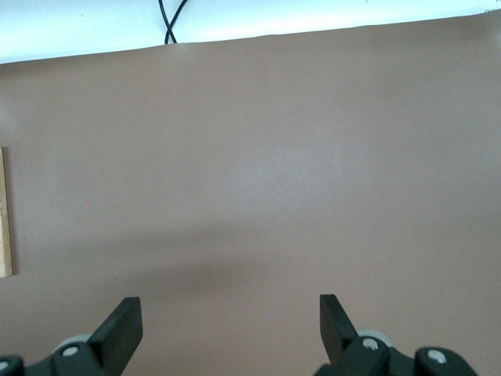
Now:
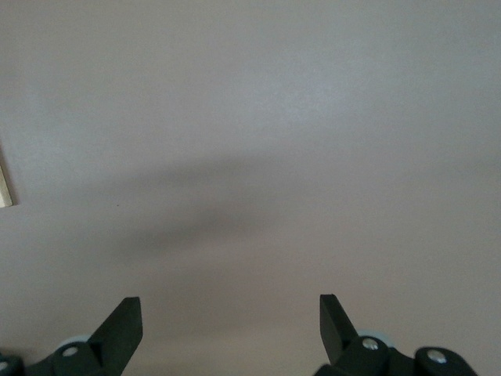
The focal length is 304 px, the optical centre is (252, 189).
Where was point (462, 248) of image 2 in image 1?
[441, 332]
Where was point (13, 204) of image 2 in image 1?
[13, 273]
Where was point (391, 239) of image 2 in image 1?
[374, 320]
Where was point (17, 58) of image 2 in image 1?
[46, 144]
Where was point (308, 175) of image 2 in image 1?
[295, 257]
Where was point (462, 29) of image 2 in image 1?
[420, 139]
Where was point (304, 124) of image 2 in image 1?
[292, 211]
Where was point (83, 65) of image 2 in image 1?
[102, 152]
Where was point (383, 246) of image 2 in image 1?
[367, 327]
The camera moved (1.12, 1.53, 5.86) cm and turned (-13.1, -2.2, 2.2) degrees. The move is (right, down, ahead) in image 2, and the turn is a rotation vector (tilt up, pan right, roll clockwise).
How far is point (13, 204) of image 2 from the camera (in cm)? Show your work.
Match in image 1: (13, 273)
Lens distortion: small
Without the rotation = (13, 273) rotated by (13.1, 2.2, -2.2) degrees = (42, 208)
Shift in x = 42 − 13 = 29 px
Pixels from centre = 42 − 252 = -210 px
Depth = (focal length × move right − pixels from centre × move ahead) ÷ shift = (304 × 1.12 − (-210) × 5.86) ÷ 29 = (340.48 − (-1230.6)) ÷ 29 = 1571.08 ÷ 29 = 54.2 cm
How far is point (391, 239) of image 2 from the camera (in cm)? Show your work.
Match in image 1: (374, 320)
Lens distortion: small
Without the rotation = (374, 320) rotated by (13.1, 2.2, -2.2) degrees = (383, 241)
Shift in x = 383 − 391 = -8 px, too small to triangulate
Depth ≈ 54.4 cm
